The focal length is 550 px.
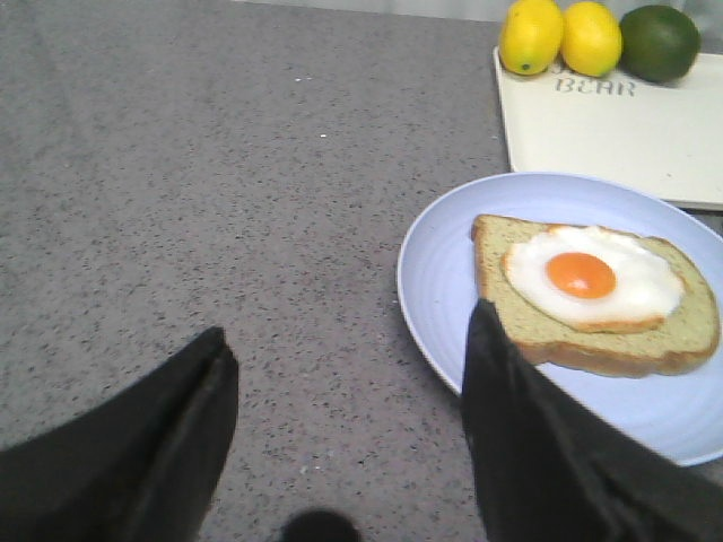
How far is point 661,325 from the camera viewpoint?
325mm

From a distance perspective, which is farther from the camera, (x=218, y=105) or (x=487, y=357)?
(x=218, y=105)

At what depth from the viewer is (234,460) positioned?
0.284 m

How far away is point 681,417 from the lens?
0.305 m

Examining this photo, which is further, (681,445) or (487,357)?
(681,445)

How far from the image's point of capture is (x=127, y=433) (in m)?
0.075

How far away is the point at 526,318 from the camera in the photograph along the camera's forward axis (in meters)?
0.324

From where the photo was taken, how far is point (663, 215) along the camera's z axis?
0.390 m

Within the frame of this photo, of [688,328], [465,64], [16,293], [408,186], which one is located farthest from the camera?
[465,64]

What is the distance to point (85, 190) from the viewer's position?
0.434 metres

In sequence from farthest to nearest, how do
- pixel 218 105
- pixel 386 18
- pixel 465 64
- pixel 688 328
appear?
pixel 386 18, pixel 465 64, pixel 218 105, pixel 688 328

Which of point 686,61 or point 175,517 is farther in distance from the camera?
point 686,61

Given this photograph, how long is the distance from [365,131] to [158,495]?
1.473 ft

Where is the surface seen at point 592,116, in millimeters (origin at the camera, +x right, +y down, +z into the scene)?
(218, -122, 529)

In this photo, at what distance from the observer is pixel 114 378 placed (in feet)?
1.035

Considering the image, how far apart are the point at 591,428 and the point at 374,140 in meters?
0.433

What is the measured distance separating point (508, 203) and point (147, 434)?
366 mm

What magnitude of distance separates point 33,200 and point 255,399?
0.252 m

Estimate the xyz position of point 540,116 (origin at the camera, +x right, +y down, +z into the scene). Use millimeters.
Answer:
(168, -122, 526)

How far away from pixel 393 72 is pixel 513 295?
333mm

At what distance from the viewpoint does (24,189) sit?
0.431 metres

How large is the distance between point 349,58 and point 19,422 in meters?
0.464

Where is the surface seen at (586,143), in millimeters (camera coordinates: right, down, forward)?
(200, -91, 496)
